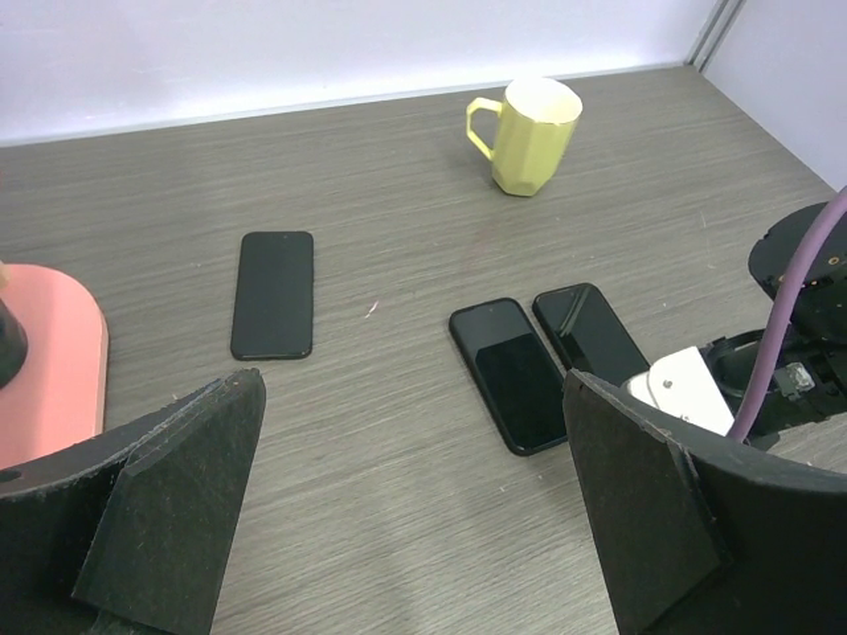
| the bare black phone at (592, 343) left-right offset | right 16.5 centimeters |
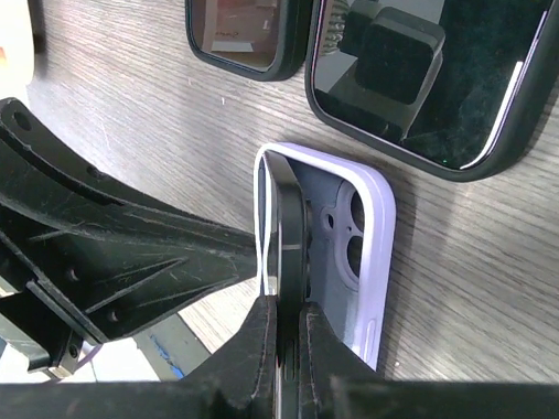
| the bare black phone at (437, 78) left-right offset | right 3.7 centimeters |
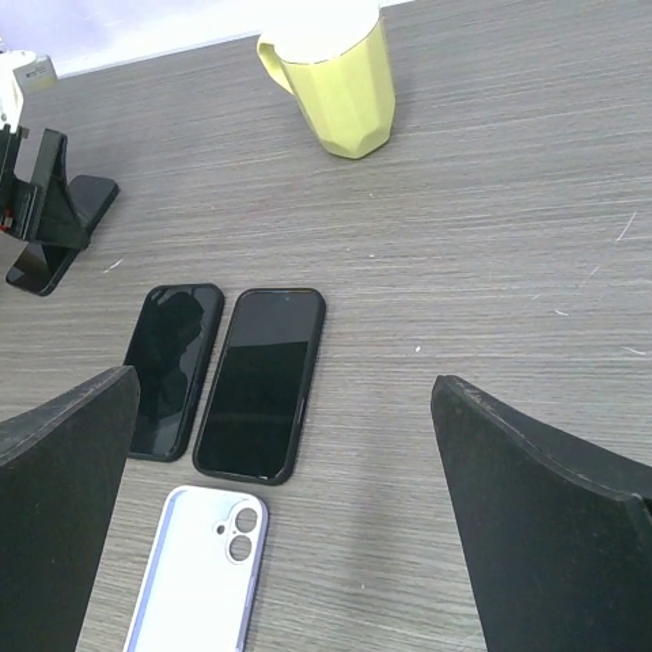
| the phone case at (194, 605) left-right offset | left 5.9 centimeters |
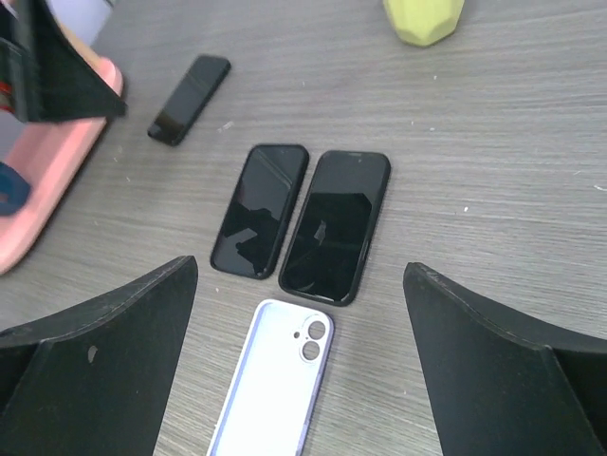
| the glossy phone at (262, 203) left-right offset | left 4.2 centimeters |
